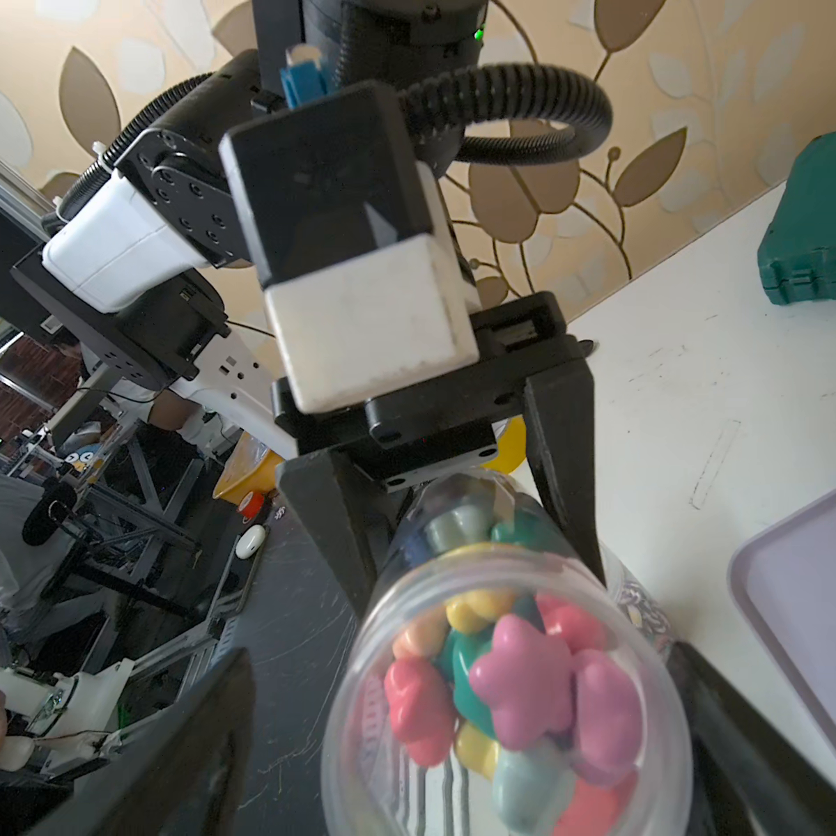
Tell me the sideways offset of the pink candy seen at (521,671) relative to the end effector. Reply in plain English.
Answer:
The arm's lateral step to align the jaws with the pink candy seen at (521,671) is 13 mm to the right.
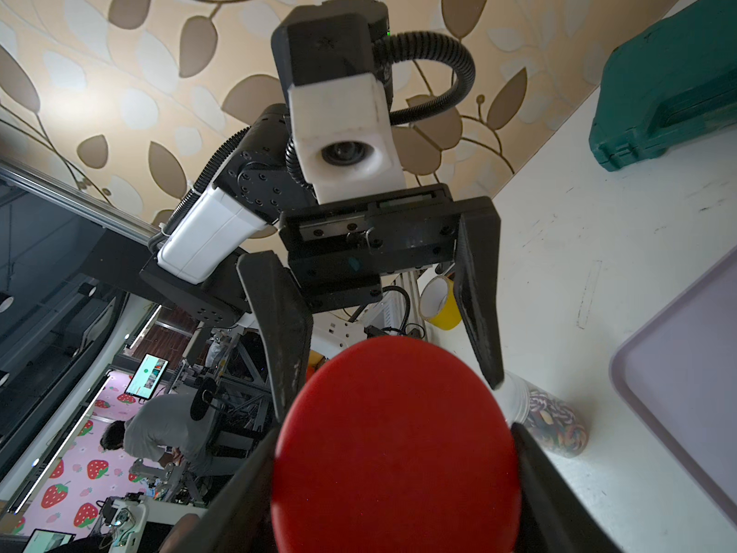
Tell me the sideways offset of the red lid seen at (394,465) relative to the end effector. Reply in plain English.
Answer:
The arm's lateral step to align the jaws with the red lid seen at (394,465) is 2 mm to the right.
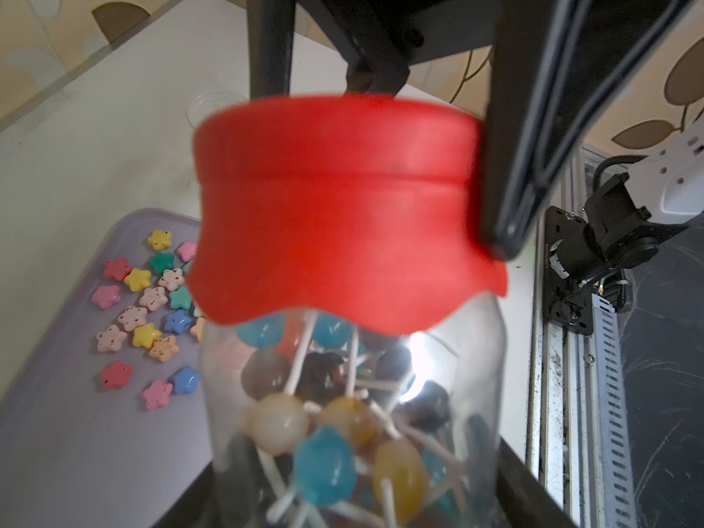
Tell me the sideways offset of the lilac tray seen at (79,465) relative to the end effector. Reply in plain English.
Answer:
The arm's lateral step to align the jaws with the lilac tray seen at (79,465) is 239 mm to the left.
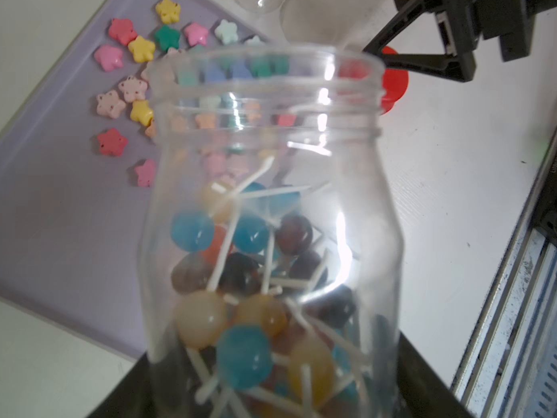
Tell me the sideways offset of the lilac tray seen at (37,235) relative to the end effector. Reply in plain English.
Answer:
The arm's lateral step to align the jaws with the lilac tray seen at (37,235) is 206 mm to the left.
